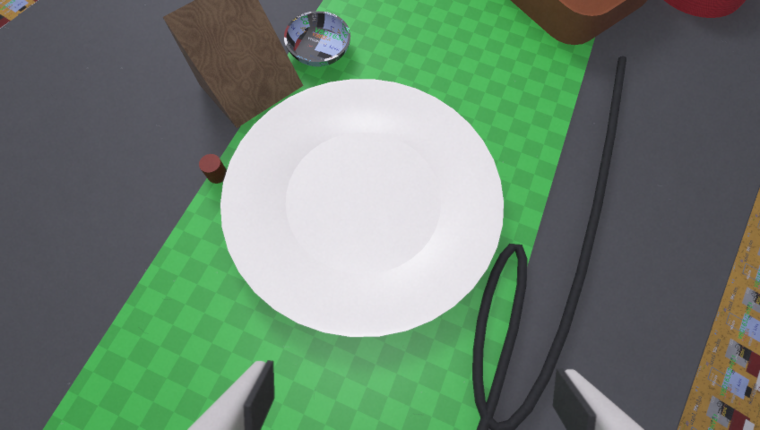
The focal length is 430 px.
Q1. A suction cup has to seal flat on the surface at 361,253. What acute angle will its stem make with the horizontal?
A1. 90°

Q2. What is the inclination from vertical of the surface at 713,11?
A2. 0°

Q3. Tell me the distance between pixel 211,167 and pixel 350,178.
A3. 102 millimetres

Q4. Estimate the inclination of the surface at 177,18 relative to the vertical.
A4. 38°

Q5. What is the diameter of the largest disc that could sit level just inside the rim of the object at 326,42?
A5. 52 millimetres

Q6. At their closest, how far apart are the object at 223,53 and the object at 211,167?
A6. 35 millimetres

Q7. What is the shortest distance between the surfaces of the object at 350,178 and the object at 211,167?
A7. 5 millimetres

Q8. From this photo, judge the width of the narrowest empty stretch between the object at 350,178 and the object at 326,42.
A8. 22 millimetres

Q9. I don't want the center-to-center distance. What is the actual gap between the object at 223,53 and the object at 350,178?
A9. 19 millimetres

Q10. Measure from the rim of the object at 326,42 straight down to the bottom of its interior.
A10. 12 millimetres

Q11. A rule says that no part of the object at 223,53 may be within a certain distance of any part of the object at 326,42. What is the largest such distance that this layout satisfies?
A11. 7 millimetres

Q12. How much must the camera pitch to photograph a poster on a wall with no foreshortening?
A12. 68°

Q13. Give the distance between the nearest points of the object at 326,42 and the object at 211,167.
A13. 109 millimetres

